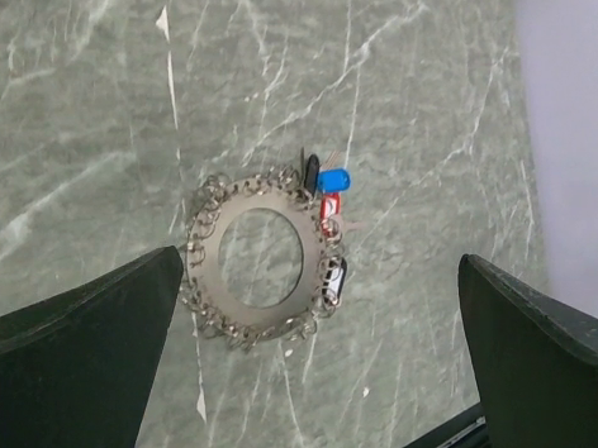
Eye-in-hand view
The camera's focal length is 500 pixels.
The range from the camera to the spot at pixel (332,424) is 47 centimeters.
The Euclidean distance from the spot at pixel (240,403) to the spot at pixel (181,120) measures 23 centimeters.
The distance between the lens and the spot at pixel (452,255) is 61 centimeters.
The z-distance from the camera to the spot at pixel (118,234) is 36 centimeters.
